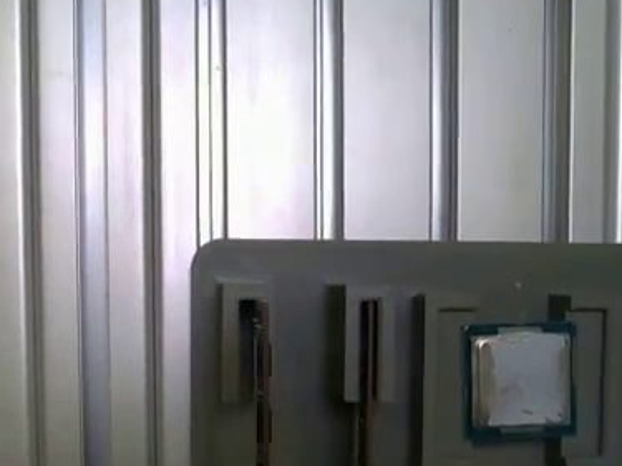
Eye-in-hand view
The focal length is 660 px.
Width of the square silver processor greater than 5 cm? No.
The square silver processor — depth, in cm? Approximately 20.4 cm.
